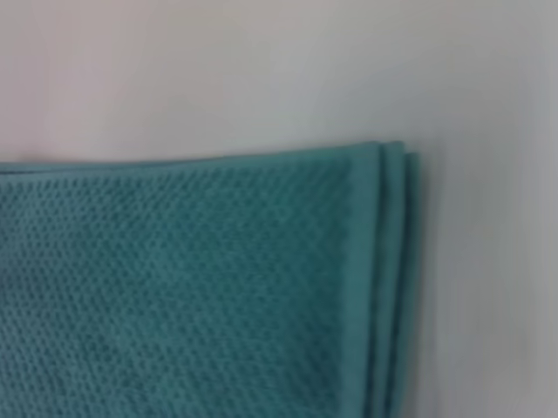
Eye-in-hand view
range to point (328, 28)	0.269 meters
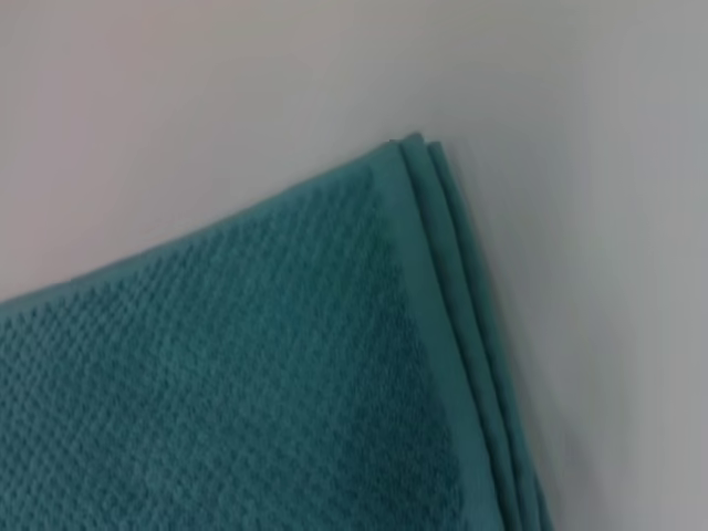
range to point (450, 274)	0.271 meters
